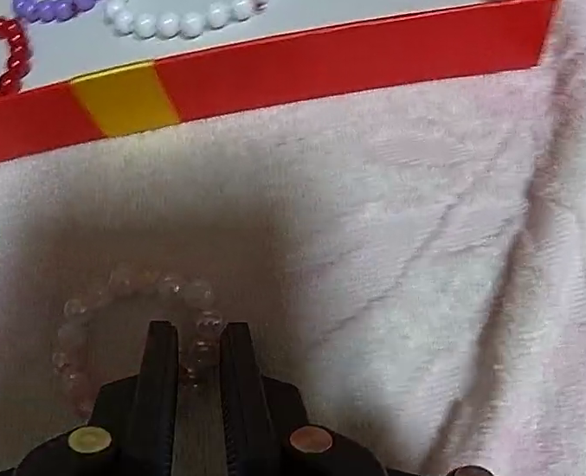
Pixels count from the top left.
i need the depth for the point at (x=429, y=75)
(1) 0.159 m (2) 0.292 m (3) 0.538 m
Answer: 1
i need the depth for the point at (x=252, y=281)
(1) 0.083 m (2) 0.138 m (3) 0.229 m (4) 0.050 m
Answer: 2
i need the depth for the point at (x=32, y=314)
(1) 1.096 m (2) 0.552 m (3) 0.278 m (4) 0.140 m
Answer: 4
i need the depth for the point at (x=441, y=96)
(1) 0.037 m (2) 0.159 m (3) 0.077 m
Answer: 2
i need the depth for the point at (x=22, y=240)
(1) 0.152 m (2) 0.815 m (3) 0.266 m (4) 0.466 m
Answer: 1
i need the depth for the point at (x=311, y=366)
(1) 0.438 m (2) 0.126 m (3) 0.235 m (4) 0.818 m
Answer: 2
